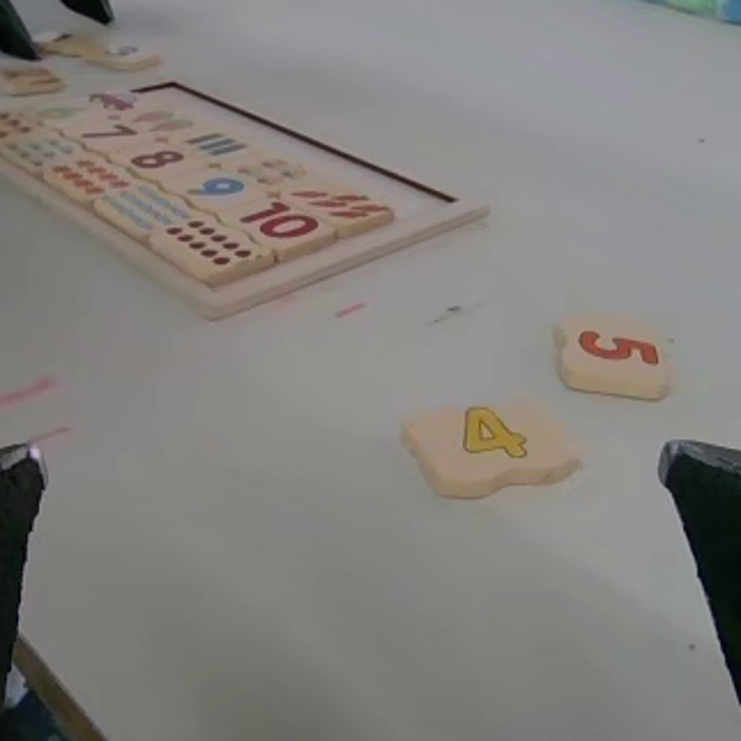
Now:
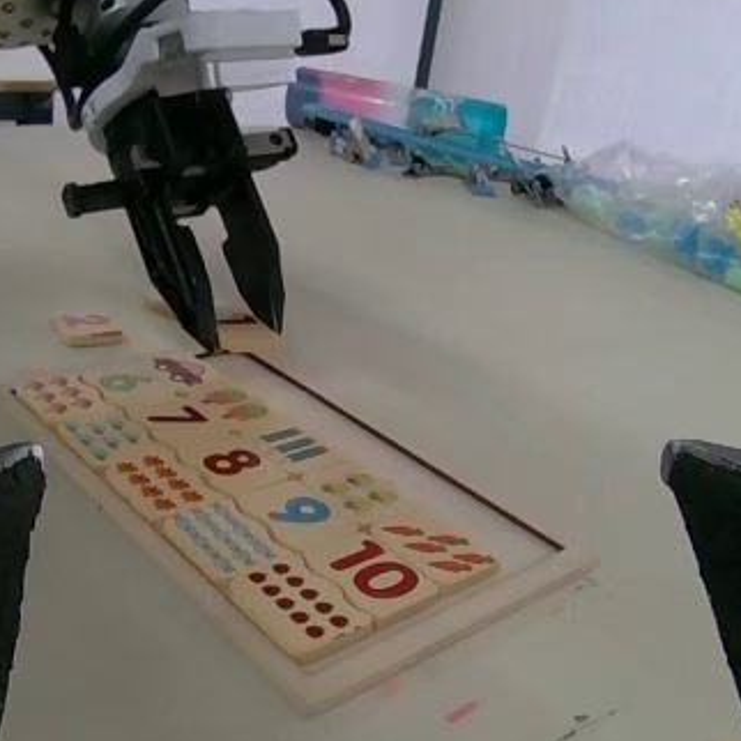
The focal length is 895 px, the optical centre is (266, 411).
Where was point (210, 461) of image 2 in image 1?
[137, 160]
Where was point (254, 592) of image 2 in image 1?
[170, 240]
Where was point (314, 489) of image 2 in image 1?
[231, 172]
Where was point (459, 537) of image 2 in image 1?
[359, 195]
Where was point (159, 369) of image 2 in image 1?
[94, 101]
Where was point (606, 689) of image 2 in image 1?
[477, 287]
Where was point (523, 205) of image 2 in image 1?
out of view
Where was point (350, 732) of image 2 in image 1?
[248, 324]
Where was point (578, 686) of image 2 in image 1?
[452, 287]
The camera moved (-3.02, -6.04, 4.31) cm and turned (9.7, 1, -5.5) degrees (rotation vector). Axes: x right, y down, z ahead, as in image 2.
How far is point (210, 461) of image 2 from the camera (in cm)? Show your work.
Match in image 1: (137, 160)
Lens distortion: small
Corrected for the turn = (137, 160) rotated by (-9.7, -1, 5.5) degrees = (142, 305)
Shift in y = 305 − 461 = -156 px
Pixels from centre = 305 − 411 = -106 px
Depth = (focal length × move down − pixels from centre × move ahead) ÷ shift = (895 × (-6.04) − (-106) × 4.31) ÷ (-156) = (-5405.8 − (-456.86)) ÷ (-156) = -4948.94 ÷ (-156) = 31.7 cm
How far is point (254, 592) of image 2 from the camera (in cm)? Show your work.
Match in image 1: (170, 240)
Lens distortion: small
Corrected for the turn = (170, 240) rotated by (-9.7, -1, 5.5) degrees = (165, 384)
Shift in y = 384 − 592 = -208 px
Pixels from centre = 384 − 411 = -27 px
Depth = (focal length × move down − pixels from centre × move ahead) ÷ shift = (895 × (-6.04) − (-27) × 4.31) ÷ (-208) = (-5405.8 − (-116.37)) ÷ (-208) = -5289.43 ÷ (-208) = 25.4 cm
